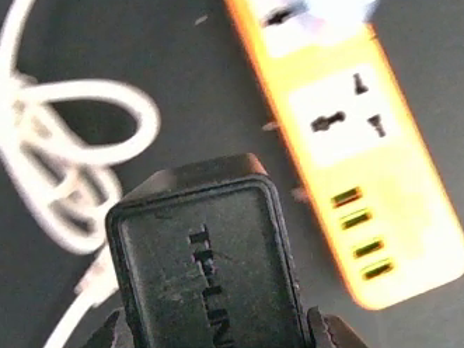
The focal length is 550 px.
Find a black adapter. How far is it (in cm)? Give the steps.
Position in the image: (198, 237)
Endpoints: (135, 342), (298, 304)
Span in the image = √((298 - 135)² + (342 - 304)²) = 167 px
Physical span ≈ 2.5 cm
Distance = focal length · physical span / span in the image = 550 · 2.5 / 167 = 8.2 cm
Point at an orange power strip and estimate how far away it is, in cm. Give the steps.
Position in the image: (397, 242)
Endpoints: (286, 144), (402, 94)
Span in the image = √((402 - 286)² + (144 - 94)²) = 126 px
Physical span ≈ 5.2 cm
Distance = focal length · physical span / span in the image = 550 · 5.2 / 126 = 22.7 cm
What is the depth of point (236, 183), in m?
0.086
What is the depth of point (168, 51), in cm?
27.1
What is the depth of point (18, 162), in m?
0.239
